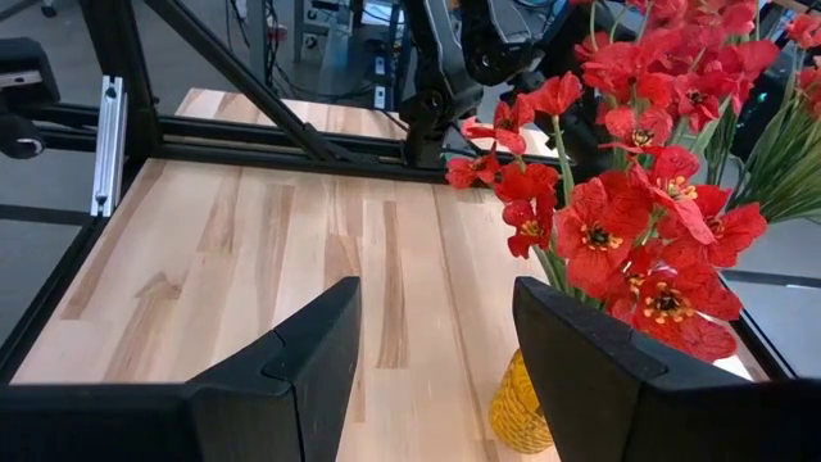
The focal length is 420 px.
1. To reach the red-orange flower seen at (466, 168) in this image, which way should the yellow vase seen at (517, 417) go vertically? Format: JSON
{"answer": "up"}
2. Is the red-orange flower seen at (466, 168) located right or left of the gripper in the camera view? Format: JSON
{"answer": "right"}
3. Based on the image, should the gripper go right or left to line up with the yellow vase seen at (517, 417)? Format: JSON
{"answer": "right"}
